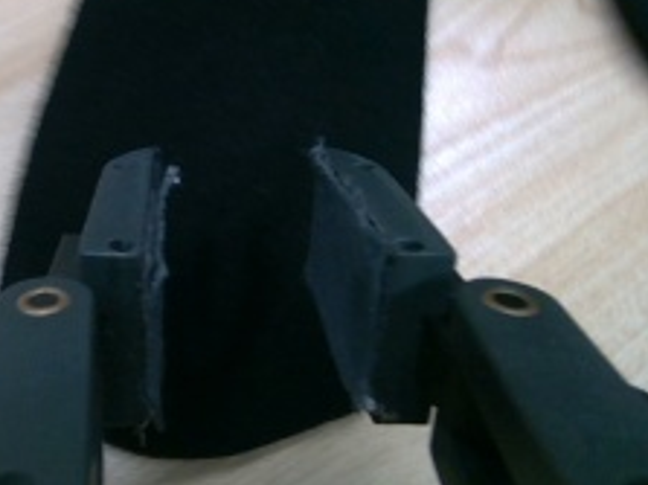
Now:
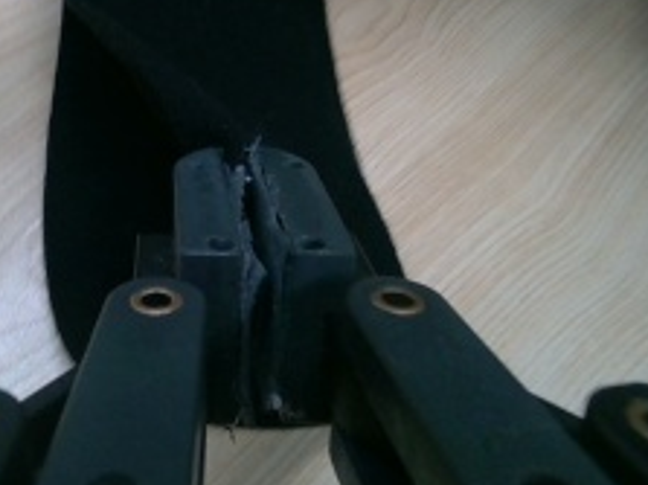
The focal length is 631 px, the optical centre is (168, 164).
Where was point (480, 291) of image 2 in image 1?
out of view
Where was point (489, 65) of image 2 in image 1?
out of view
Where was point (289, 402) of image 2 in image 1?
on the gripper
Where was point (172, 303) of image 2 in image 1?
on the gripper
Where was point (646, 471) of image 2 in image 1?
on the gripper
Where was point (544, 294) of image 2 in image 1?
out of view
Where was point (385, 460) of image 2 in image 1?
on the gripper
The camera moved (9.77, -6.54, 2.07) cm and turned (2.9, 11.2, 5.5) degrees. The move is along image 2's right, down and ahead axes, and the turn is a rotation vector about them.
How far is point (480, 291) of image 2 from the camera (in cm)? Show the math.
Same point in image 1: out of view, so can't triangulate
Depth by eye: about 16.5 cm
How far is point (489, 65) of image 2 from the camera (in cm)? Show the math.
Same point in image 1: out of view, so can't triangulate
Depth by eye: about 20.3 cm
